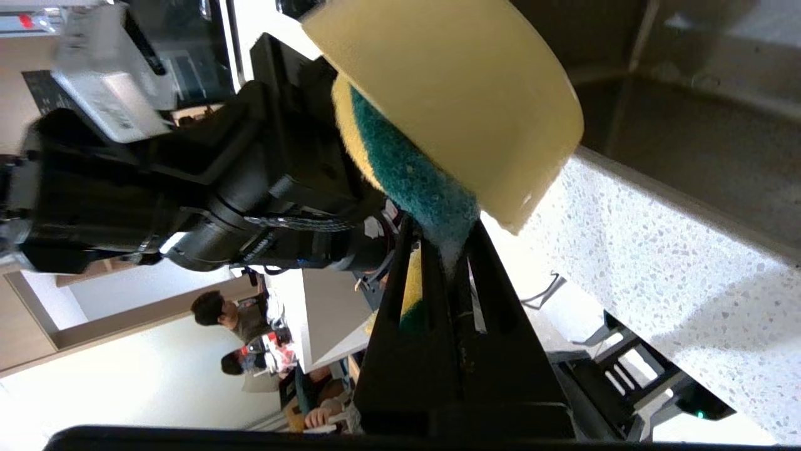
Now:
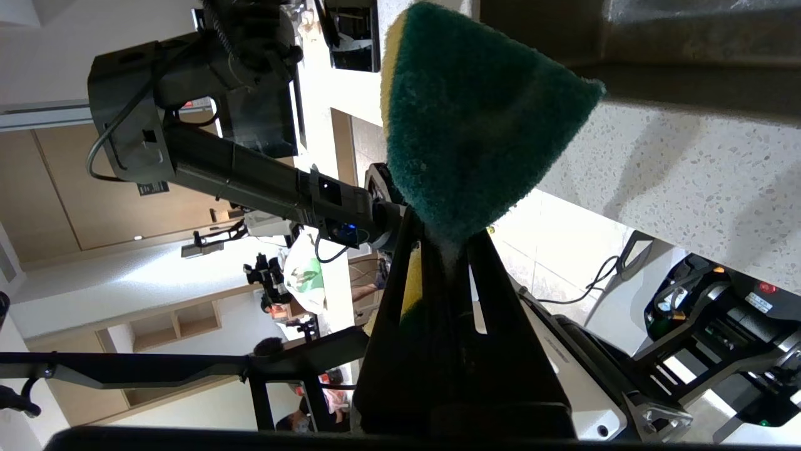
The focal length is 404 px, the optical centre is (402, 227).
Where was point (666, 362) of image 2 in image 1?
[622, 359]
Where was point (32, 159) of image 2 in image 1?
out of view
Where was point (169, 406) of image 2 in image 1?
[104, 347]
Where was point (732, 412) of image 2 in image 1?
[670, 396]
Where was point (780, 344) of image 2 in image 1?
hidden
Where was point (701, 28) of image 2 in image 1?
[783, 62]
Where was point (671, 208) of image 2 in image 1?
[766, 387]
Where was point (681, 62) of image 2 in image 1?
[742, 101]
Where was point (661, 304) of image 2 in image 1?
hidden
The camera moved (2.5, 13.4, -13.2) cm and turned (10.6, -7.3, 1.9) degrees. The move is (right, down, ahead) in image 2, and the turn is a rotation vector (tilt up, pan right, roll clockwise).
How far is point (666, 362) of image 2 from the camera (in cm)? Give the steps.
Same point in image 1: (622, 359)
Lens distortion: small
Corrected for the turn = (622, 359) rotated by (-10.6, 7.3, -1.9) degrees = (724, 455)
Parallax in y = 455 - 362 = 93 px
Pixels from centre = 455 - 227 = 228 px
Depth = (focal length * move down - pixels from centre * move ahead) / parallax = (404 * 13.4 - 228 * (-13.2)) / 93 = (5413.6 - (-3009.6)) / 93 = 8423.2 / 93 = 90.6 cm
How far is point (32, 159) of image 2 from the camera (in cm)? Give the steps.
Same point in image 1: out of view, so can't triangulate
Depth: about 274.9 cm
